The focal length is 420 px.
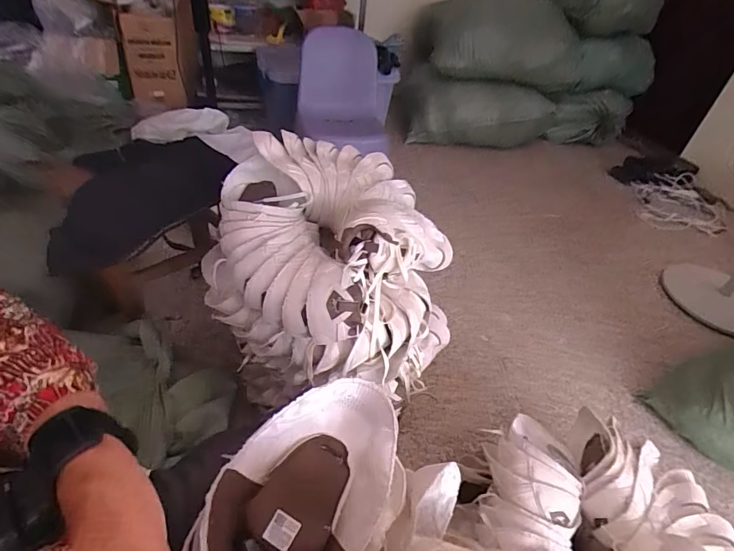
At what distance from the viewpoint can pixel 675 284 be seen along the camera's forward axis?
4.851ft

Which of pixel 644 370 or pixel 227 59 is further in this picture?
pixel 227 59

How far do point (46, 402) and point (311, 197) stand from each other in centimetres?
53.3

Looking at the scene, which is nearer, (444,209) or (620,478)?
(620,478)

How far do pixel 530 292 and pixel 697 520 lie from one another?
2.595ft

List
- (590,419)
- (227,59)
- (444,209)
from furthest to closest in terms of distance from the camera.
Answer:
1. (227,59)
2. (444,209)
3. (590,419)

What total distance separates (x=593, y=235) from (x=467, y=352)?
0.90 meters

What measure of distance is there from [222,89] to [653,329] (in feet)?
6.29

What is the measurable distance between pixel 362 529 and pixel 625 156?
231.1cm

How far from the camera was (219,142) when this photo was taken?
5.075 ft

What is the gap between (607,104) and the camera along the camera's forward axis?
2.04 m

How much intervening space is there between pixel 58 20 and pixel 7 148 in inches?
44.95

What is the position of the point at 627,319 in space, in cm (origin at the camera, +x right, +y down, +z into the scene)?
(83.2, 14.0, 133.7)

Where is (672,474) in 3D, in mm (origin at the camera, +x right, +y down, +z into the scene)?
(526, 344, 721)

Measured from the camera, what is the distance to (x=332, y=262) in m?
0.66

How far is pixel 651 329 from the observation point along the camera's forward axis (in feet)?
4.33

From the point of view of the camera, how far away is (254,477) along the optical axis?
404mm

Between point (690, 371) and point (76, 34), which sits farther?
point (76, 34)

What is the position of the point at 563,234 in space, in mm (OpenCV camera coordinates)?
(779, -161, 1659)

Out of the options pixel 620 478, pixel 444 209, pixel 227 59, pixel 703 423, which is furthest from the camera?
pixel 227 59

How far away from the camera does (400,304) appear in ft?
2.39

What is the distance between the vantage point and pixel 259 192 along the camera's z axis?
30.95 inches

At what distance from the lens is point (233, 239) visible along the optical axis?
2.217 feet
